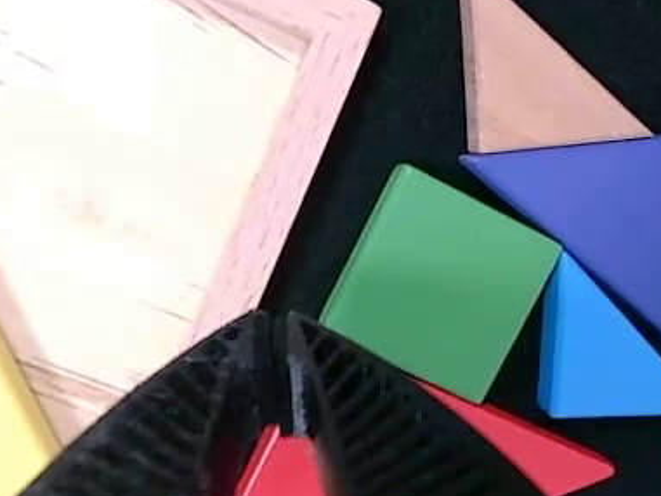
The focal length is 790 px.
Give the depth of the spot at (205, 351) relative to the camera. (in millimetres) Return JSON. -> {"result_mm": 122}
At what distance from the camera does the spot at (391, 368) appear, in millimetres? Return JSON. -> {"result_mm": 118}
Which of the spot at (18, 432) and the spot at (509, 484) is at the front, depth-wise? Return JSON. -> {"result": "spot at (509, 484)"}
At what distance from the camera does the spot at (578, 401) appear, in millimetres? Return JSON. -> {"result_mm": 163}
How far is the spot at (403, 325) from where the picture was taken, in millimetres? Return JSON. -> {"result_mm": 155}
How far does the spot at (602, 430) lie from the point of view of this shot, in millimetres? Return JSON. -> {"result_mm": 172}
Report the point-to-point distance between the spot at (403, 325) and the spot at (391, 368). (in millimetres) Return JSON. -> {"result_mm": 37}
